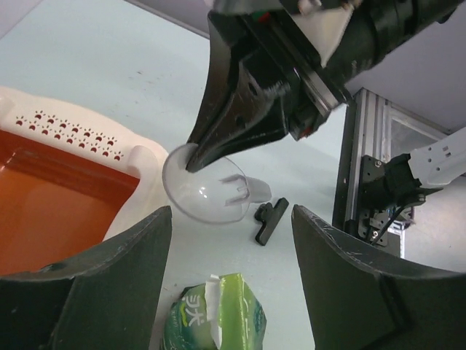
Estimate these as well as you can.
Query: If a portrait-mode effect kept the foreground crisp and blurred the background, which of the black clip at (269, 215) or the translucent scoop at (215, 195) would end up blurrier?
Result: The black clip.
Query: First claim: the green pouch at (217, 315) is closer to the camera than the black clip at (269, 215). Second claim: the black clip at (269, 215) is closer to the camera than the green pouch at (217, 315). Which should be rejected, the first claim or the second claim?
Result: The second claim.
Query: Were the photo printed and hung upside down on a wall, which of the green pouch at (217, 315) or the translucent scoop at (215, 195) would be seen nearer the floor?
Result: The translucent scoop.
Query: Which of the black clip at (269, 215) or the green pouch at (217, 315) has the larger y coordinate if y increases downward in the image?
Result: The green pouch.
